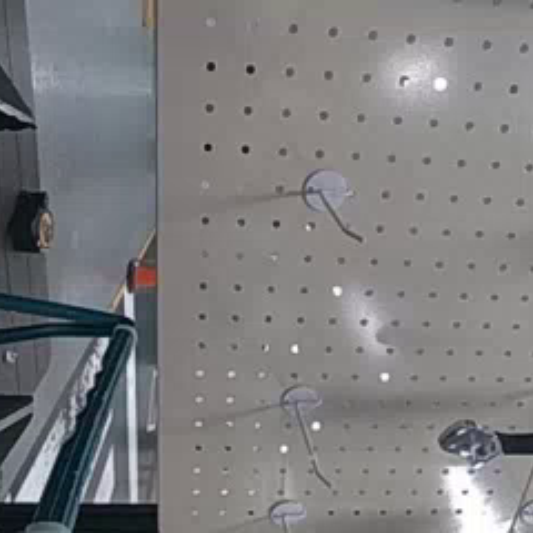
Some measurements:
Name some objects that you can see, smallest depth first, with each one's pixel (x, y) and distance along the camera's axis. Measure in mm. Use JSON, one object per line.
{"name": "metal pegboard hook", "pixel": [323, 192], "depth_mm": 387}
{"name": "metal pegboard hook", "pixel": [296, 400], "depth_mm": 462}

